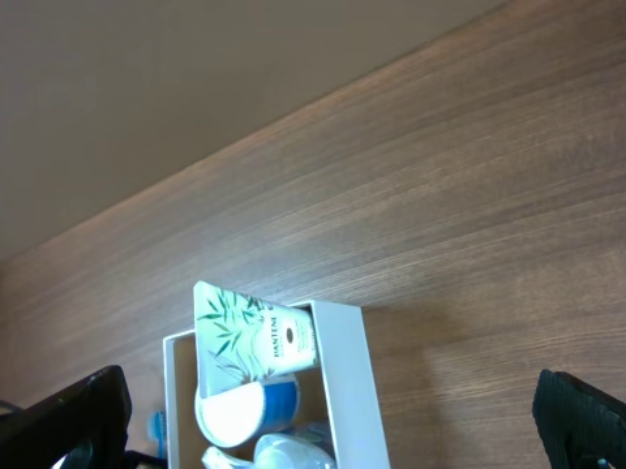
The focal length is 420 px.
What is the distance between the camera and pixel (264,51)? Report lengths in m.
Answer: 0.465 m
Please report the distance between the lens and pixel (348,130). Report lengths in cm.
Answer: 51.4 cm
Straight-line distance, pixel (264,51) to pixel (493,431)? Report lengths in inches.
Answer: 17.5 in
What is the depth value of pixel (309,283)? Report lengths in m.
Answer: 0.496 m
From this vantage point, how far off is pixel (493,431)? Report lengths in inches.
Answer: 14.4 in
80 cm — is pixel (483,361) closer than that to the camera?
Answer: Yes
